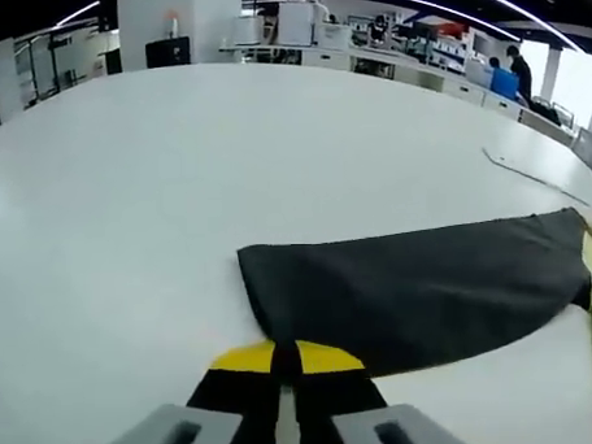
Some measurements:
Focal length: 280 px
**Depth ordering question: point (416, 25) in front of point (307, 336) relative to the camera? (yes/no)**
No

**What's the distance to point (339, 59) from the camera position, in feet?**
6.1 ft

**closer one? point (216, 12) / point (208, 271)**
Point (208, 271)

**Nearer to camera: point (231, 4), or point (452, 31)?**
Point (231, 4)

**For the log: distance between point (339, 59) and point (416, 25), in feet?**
13.9 ft

